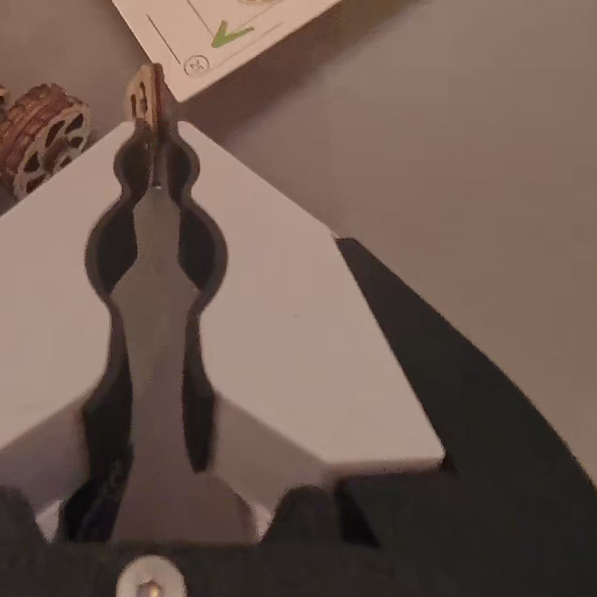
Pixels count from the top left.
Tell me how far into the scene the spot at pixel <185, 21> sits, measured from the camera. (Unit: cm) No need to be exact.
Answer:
14 cm
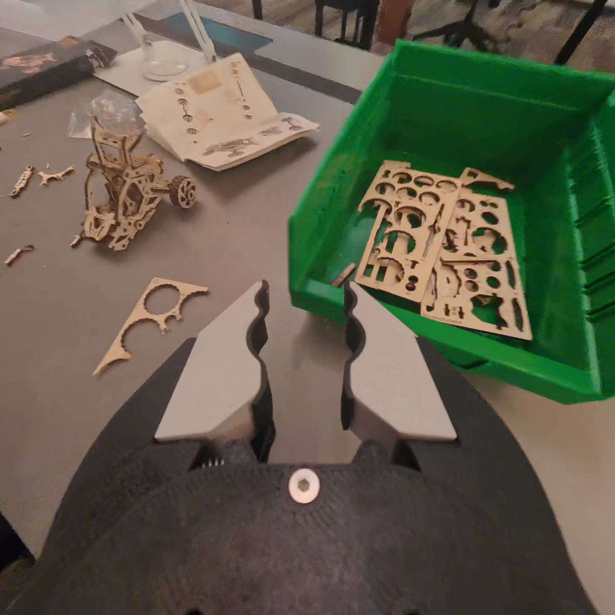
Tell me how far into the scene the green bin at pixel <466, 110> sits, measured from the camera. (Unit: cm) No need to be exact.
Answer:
28 cm
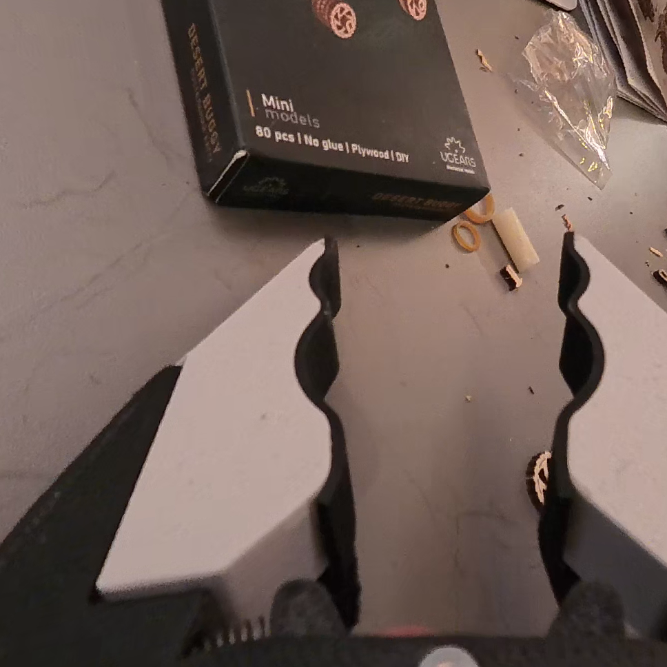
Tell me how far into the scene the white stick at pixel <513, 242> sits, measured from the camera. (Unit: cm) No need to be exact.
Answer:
21 cm
